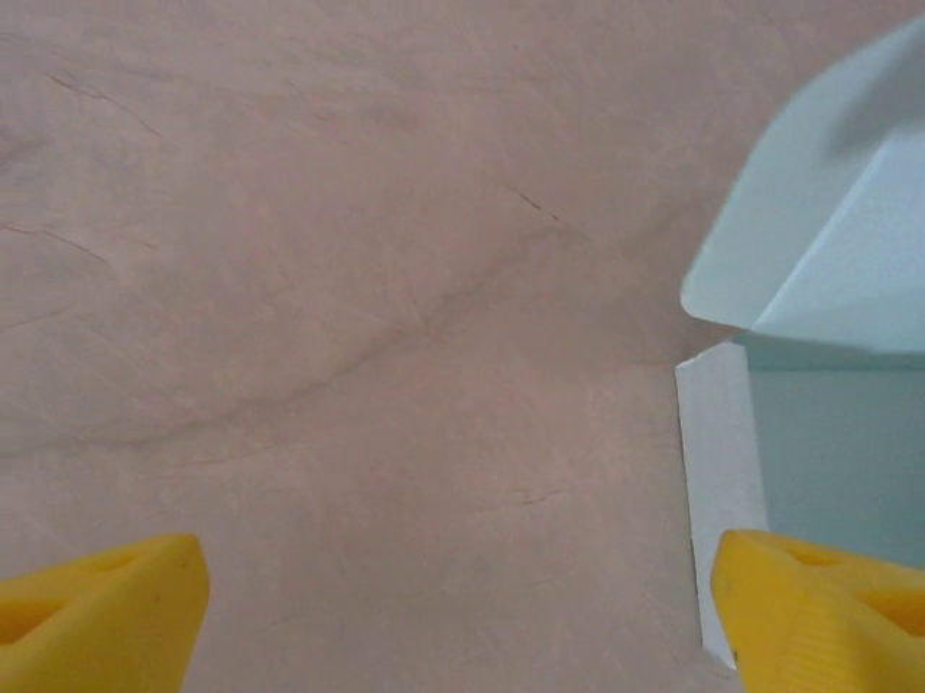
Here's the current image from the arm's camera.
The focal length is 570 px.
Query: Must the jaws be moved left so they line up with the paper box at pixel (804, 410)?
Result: no
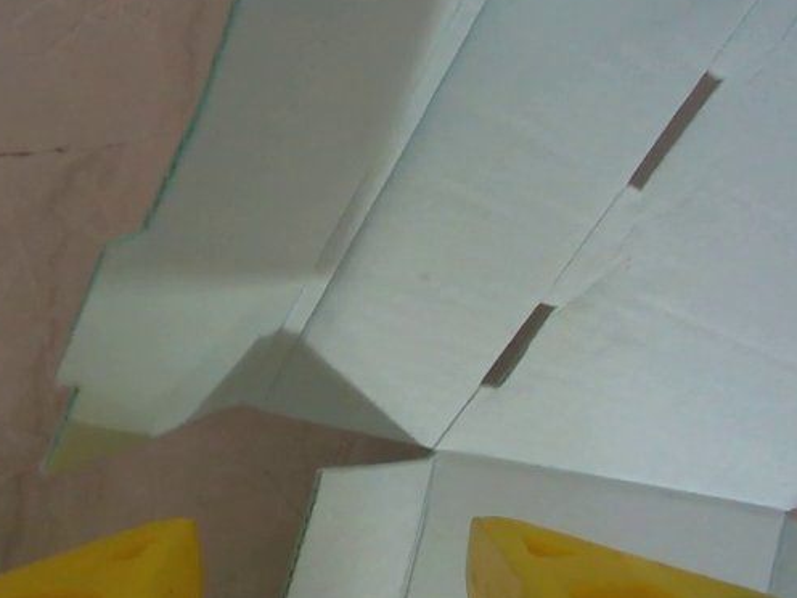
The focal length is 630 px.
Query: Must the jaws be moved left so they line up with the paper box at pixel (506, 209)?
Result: no
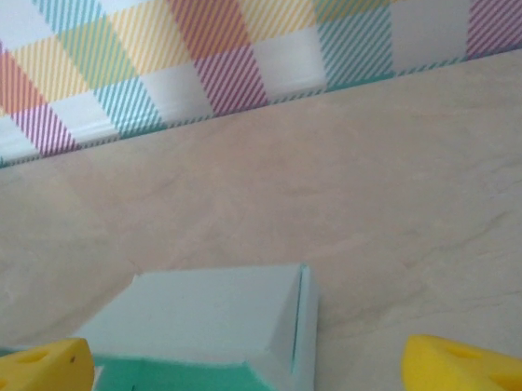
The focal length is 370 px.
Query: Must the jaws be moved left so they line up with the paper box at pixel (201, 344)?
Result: yes
